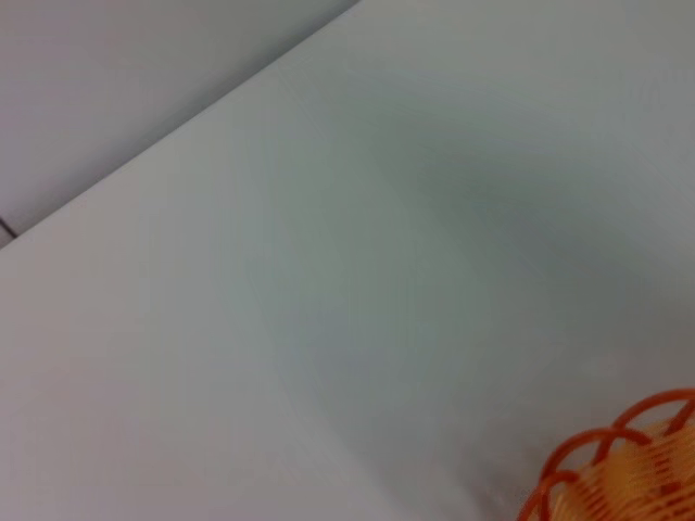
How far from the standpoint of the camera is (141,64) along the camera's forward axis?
1.080ft

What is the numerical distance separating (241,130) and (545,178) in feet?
0.517

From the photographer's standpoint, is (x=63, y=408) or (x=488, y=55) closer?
(x=63, y=408)

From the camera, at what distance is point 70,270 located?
1.042 ft

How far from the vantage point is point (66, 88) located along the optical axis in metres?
0.312

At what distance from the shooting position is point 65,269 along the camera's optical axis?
1.044 feet

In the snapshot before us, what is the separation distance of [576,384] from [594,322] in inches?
1.16

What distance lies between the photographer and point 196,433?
0.270 m

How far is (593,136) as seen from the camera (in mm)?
329

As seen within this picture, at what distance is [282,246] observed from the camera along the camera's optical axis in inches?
12.31

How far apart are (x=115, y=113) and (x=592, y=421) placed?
26.4 centimetres

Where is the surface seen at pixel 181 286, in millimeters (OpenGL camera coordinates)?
(-73, -10, -307)

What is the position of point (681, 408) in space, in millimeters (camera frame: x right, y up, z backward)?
(131, -56, -256)

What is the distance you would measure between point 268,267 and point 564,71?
189 millimetres

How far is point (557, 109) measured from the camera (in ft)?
1.115

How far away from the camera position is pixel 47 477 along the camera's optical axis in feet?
0.876

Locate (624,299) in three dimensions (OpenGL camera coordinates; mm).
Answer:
(121, -15, -283)

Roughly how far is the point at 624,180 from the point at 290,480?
0.671 feet

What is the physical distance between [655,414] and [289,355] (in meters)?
0.147

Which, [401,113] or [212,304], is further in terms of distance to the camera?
[401,113]

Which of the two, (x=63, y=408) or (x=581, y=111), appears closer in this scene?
(x=63, y=408)
